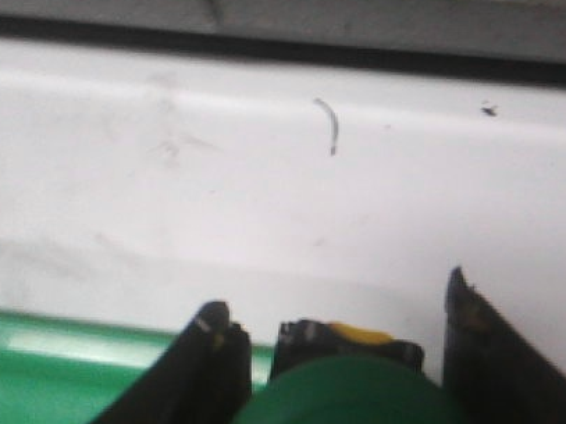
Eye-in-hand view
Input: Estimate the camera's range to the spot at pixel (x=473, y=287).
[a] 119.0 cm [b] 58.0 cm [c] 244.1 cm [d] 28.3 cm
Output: [d] 28.3 cm
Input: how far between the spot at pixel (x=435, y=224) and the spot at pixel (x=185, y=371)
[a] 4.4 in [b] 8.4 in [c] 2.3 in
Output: [b] 8.4 in
